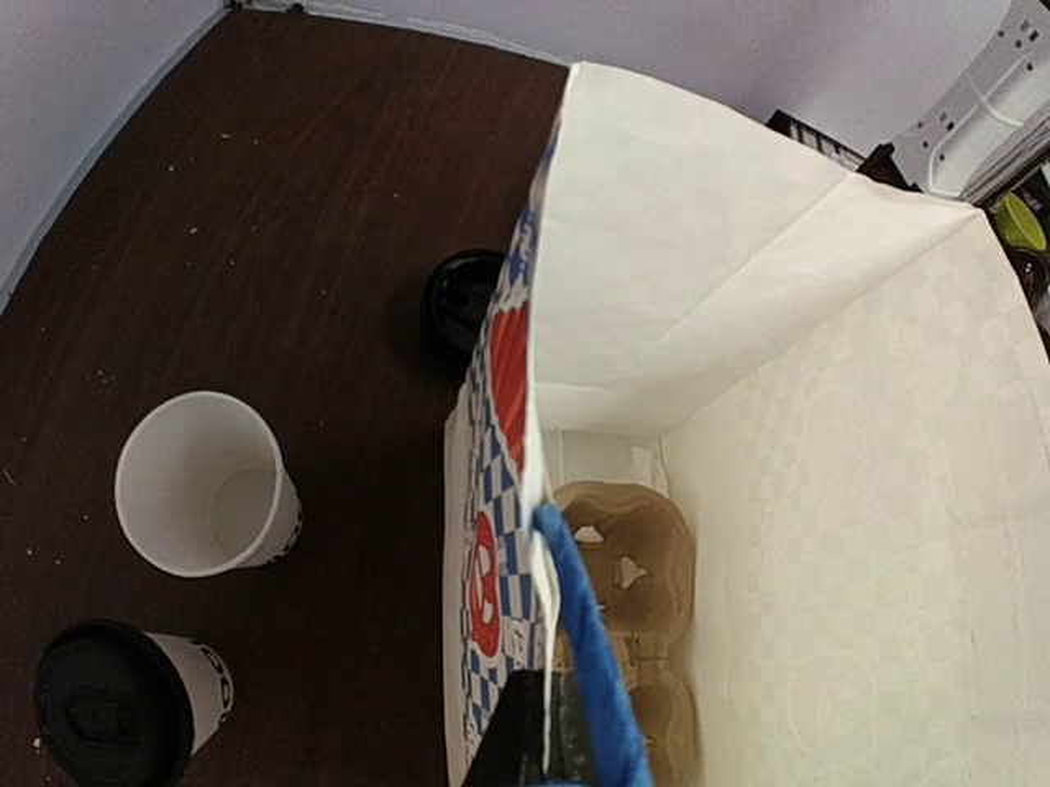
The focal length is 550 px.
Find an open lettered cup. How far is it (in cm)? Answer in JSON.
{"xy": [205, 484], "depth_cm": 29.3}
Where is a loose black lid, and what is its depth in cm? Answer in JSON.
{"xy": [461, 304], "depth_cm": 37.3}
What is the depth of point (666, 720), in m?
0.290
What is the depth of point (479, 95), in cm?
48.2
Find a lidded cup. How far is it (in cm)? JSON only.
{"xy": [122, 705], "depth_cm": 16.8}
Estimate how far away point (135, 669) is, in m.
0.178
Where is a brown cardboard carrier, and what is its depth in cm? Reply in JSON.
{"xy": [632, 550], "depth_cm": 33.3}
